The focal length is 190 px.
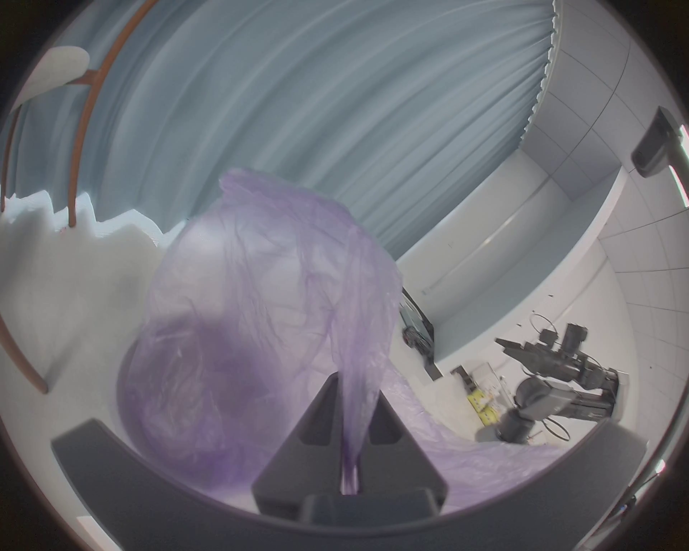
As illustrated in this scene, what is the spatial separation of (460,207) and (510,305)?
4.731 ft

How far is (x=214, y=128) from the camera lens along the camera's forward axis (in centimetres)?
30.3

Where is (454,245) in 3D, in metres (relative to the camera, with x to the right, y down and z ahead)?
(1.379, -0.375, 2.108)

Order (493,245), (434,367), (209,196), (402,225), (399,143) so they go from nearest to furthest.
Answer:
(209,196) → (399,143) → (434,367) → (402,225) → (493,245)

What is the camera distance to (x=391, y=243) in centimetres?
175.3

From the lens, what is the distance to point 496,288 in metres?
1.661

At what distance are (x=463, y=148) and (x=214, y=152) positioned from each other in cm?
149.3

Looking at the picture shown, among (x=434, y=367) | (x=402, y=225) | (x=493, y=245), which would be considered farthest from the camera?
(x=493, y=245)

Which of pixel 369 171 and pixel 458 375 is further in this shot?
pixel 458 375

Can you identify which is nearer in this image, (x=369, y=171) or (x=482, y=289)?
(x=369, y=171)

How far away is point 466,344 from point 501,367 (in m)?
1.432

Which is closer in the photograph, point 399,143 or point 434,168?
point 399,143

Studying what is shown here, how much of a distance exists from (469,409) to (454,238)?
80.34 inches

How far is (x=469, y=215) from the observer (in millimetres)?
2005

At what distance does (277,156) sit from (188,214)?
357mm

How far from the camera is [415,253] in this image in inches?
91.02

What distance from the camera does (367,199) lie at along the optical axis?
3.261ft

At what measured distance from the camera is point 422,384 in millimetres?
1147

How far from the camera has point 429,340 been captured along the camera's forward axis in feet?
4.952

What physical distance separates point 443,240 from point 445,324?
103.0cm

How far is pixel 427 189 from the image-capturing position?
4.168 ft

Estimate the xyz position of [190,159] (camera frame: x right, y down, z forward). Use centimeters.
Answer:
(-37.6, -28.6, 32.4)

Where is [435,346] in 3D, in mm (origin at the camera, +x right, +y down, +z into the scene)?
(837, 650, 1535)
